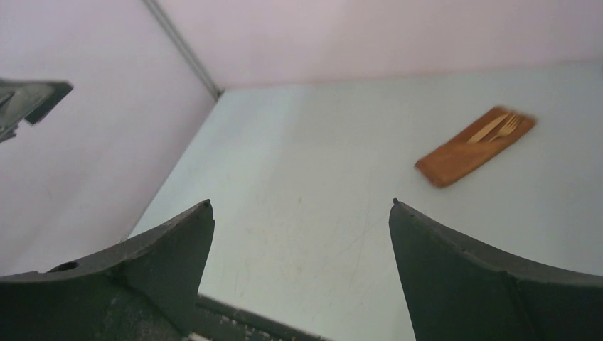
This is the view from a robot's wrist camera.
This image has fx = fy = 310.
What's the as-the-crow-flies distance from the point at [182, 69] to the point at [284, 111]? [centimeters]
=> 44.5 cm
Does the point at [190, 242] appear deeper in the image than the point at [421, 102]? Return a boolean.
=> false
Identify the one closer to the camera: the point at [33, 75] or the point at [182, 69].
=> the point at [33, 75]
